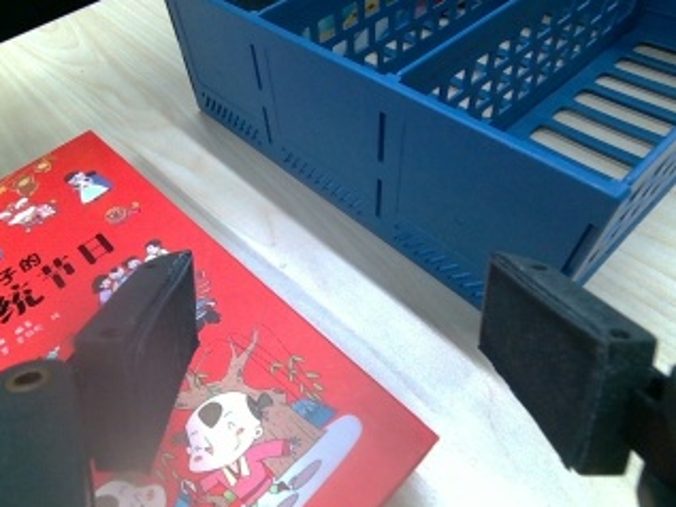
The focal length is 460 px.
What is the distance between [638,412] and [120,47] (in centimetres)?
42.7

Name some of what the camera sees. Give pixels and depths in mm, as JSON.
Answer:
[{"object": "red book", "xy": [7, 307], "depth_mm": 181}]

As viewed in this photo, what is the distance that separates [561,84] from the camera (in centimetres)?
29.8

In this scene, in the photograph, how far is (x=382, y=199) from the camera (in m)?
0.216

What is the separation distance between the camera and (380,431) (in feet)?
0.482

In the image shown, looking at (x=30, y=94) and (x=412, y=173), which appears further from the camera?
(x=30, y=94)

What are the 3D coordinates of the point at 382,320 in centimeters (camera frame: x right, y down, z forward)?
(2.0, 3.0, 21.1)

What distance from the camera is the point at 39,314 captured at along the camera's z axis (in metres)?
0.178

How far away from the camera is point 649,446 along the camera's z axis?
0.069m

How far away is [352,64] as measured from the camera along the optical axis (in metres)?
0.178

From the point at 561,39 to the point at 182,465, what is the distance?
0.929 ft

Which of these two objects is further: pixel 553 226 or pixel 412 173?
pixel 412 173

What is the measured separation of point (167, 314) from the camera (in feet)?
0.270

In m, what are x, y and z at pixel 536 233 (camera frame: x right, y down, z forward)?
(0.066, -0.007, 0.162)

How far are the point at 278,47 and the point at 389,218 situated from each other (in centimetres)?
9.2

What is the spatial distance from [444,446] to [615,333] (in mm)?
123

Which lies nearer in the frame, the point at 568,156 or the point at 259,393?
the point at 259,393

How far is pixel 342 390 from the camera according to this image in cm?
15.5
